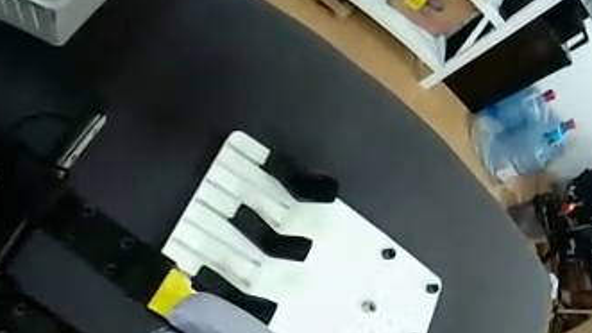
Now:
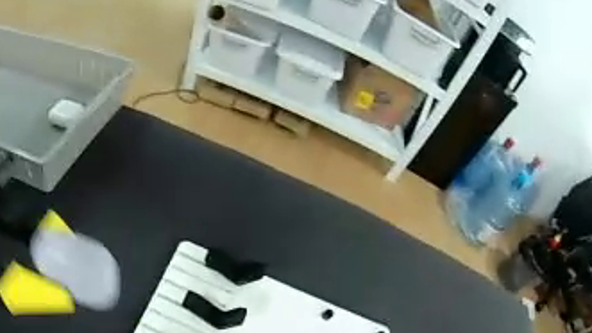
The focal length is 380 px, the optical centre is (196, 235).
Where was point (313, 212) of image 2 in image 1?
[386, 122]
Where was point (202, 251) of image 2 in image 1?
[262, 150]
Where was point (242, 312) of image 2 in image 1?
[306, 244]
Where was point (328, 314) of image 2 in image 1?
[389, 253]
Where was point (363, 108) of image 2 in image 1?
[412, 7]
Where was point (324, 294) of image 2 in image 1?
[388, 229]
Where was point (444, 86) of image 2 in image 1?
[504, 16]
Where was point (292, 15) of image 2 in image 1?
out of view
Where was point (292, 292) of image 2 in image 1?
[358, 221]
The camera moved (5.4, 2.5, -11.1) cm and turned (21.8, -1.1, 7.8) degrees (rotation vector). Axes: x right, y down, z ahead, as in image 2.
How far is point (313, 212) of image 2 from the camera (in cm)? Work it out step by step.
In image 1: (386, 122)
Lens distortion: too large to triangulate
Depth by eye ≈ 52.9 cm
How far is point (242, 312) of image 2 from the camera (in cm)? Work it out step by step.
In image 1: (306, 244)
Lens distortion: small
With the camera's turn undone = (306, 244) rotated by (-21.8, 1.1, -7.8) degrees = (334, 380)
Parallax in x = 334 − 242 = 92 px
Pixels from centre = 334 − 196 = 138 px
Depth = (focal length × move right − pixels from centre × move ahead) / parallax = (380 × 5.4 − 138 × (-11.1)) / 92 = (2052 − (-1531.8)) / 92 = 3583.8 / 92 = 39.0 cm
